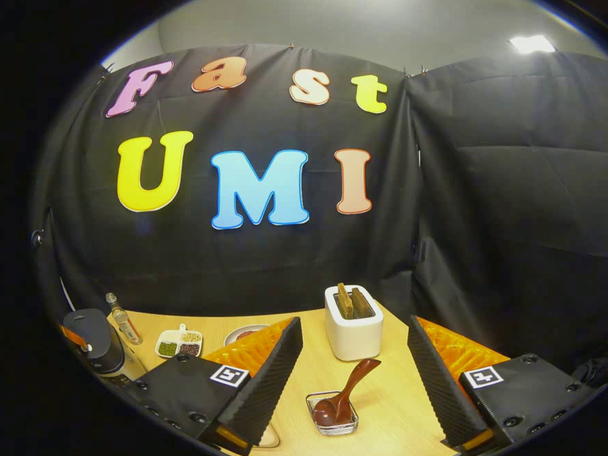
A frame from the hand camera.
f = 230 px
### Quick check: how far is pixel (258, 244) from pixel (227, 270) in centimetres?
16.3

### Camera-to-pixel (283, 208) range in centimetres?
80.3

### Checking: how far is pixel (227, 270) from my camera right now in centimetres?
76.0

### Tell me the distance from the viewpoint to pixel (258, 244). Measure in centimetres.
78.8

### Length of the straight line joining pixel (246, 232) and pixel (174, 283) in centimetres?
37.2

